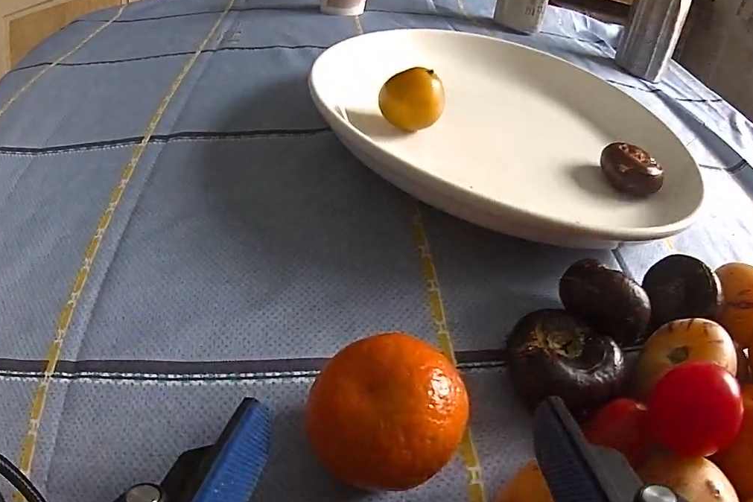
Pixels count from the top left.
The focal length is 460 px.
If a sheet were pulled sideways across the picture so it covered the dark brown fruit located at (594, 292) before the small orange fruit located at (388, 406), which side would it come from, left or right?
[a] left
[b] right
Answer: b
Plotting raw top-origin pixel (x, y) centers on a standard y-up chart, which point sits nearer the chart's top, the small orange fruit located at (388, 406) or the dark brown fruit located at (594, 292)?
[a] the dark brown fruit
[b] the small orange fruit
Answer: b
Copying the photo's arrangement of the small orange fruit located at (388, 406) and the dark brown fruit located at (594, 292) onto a shelf, which side would the small orange fruit located at (388, 406) occupy, right or left?
[a] left
[b] right
Answer: a
In image coordinates where y increases downward, which object has the bigger y value: the small orange fruit located at (388, 406) or the dark brown fruit located at (594, 292)?
[a] the dark brown fruit
[b] the small orange fruit
Answer: b
